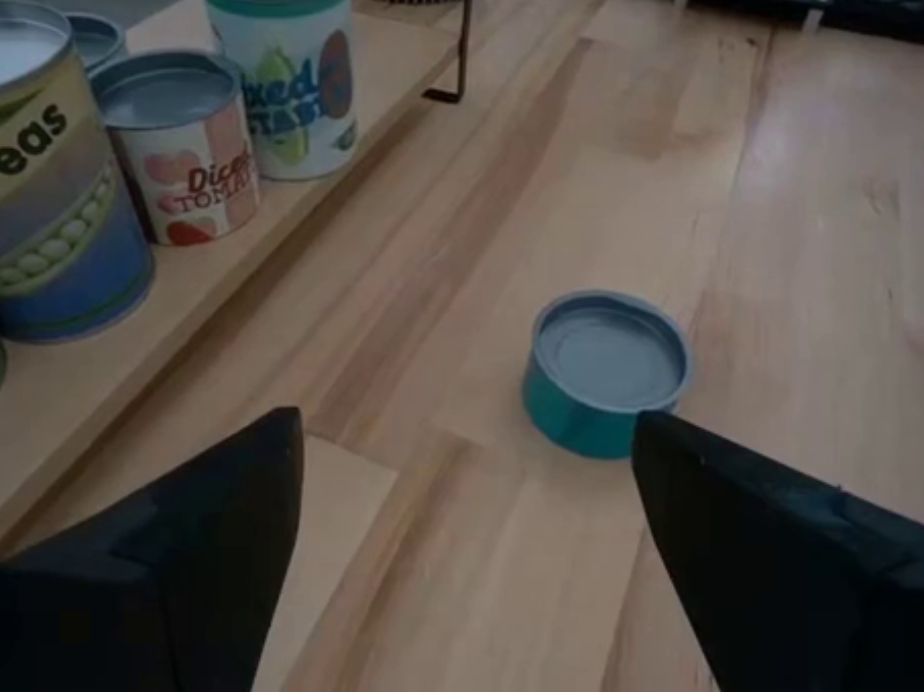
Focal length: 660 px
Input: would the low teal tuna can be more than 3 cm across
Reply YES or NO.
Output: YES
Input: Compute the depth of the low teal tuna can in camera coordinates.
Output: 27.5 cm
